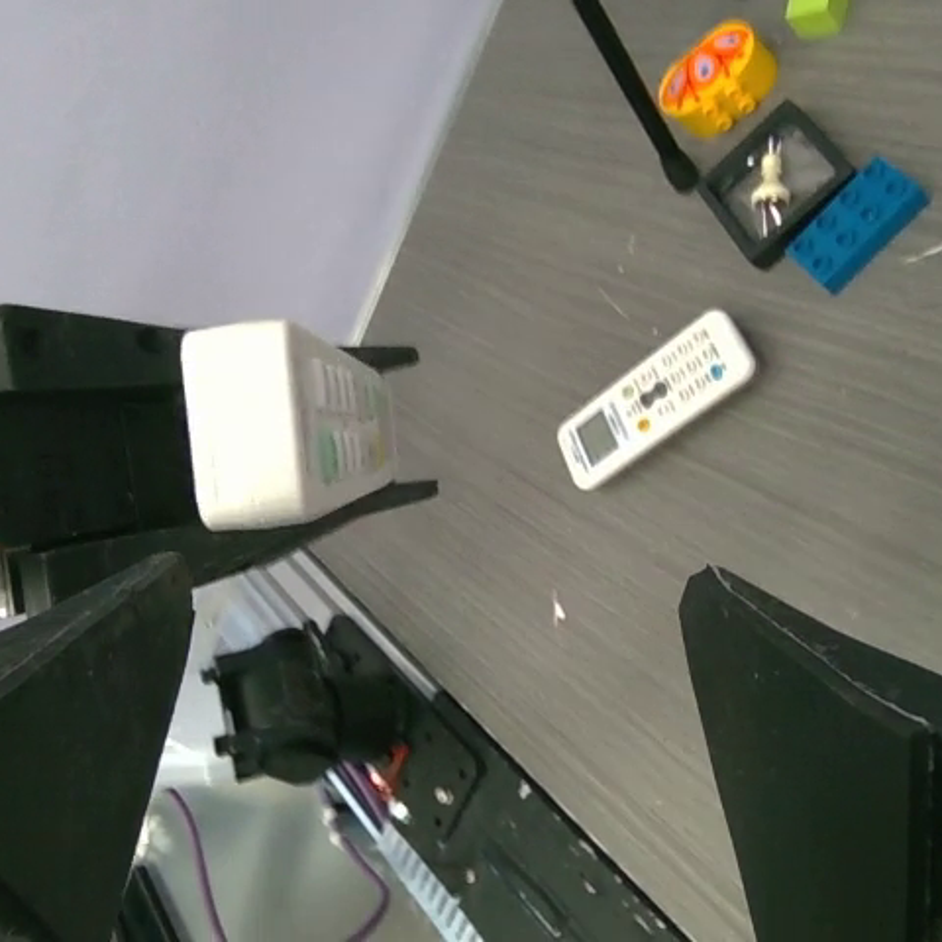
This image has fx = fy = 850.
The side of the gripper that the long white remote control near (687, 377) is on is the right.
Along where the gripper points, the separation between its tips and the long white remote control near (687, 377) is 27.1 centimeters.
